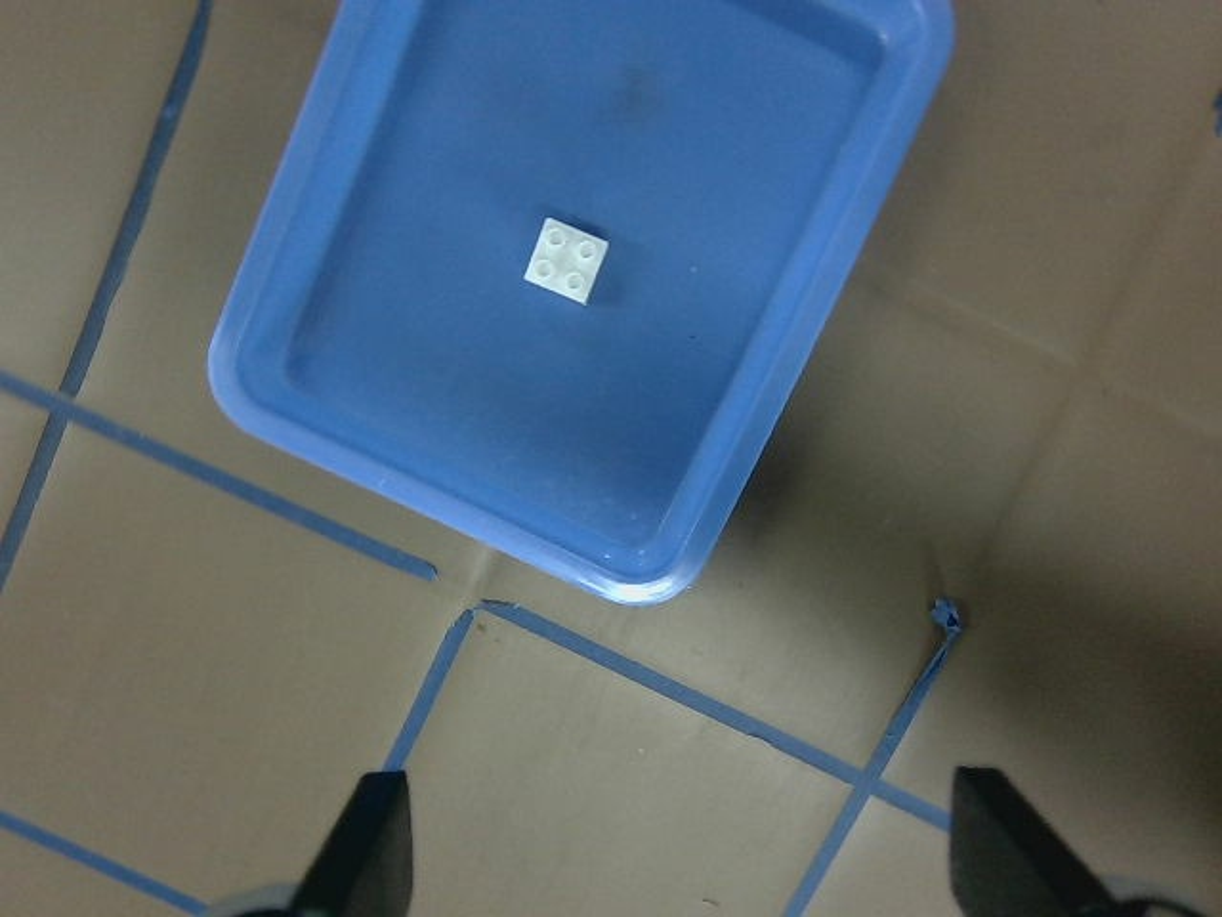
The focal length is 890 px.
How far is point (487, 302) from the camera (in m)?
0.458
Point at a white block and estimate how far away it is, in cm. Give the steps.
Location: (566, 258)
Opposite edges: (535, 247), (597, 273)
Size in pixels = sqrt((597 - 535)**2 + (273 - 247)**2) = 67 px
Actual size ~ 3.3 cm
Depth = focal length * actual size / size in pixels = 890 * 3.3 / 67 = 43.8 cm
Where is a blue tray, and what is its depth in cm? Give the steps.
Location: (722, 138)
Opposite edges: (312, 84), (823, 321)
Size in pixels = sqrt((823 - 312)**2 + (321 - 84)**2) = 563 px
Actual size ~ 26.7 cm
Depth = focal length * actual size / size in pixels = 890 * 26.7 / 563 = 42.2 cm
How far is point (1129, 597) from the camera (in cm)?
47.4
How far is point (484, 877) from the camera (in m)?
0.505
